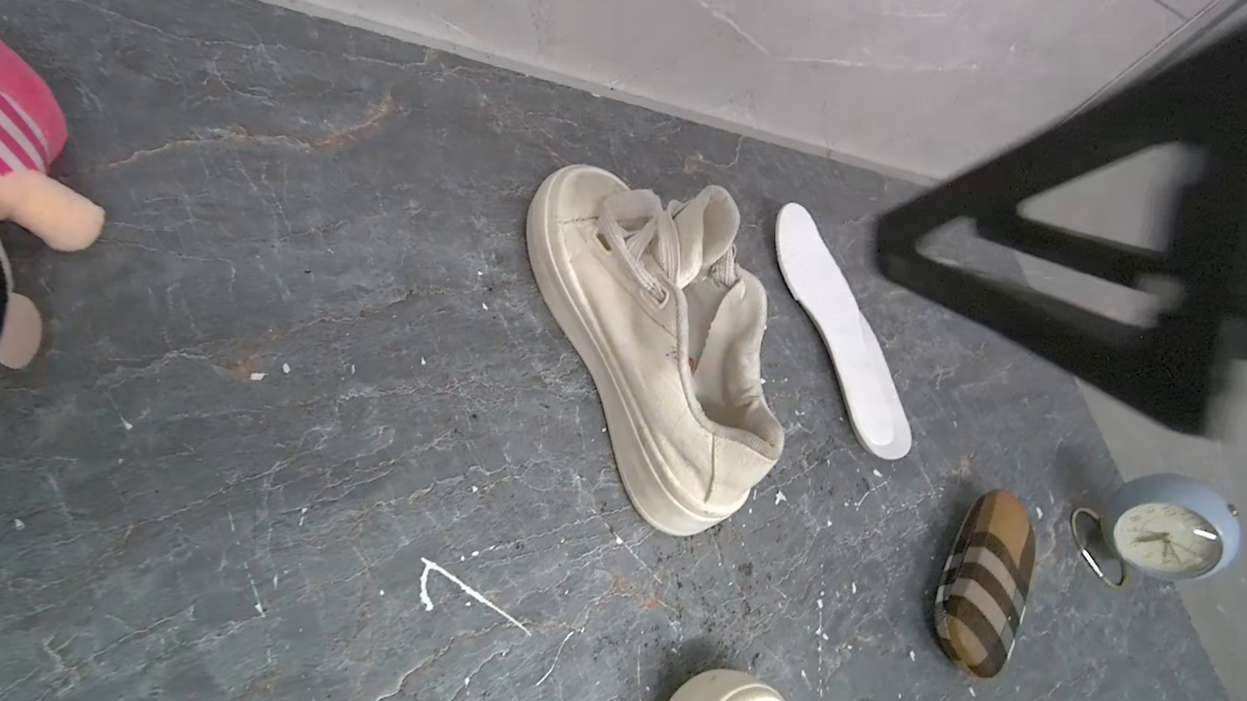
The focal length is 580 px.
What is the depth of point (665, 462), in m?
0.34
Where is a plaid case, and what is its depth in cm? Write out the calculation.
Position in the image: (983, 581)
Opposite edges: (943, 570), (1027, 594)
Span in the image = √((1027 - 943)² + (594 - 570)²) = 87 px
Actual span ≈ 6.5 cm
Distance from the camera = focal length × actual span / span in the image = 580 × 6.5 / 87 = 43.3 cm
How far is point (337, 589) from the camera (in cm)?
28.6
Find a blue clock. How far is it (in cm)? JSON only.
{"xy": [1168, 532], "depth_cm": 51.7}
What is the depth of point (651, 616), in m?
0.35
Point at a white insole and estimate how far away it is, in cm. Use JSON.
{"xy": [840, 327], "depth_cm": 52.3}
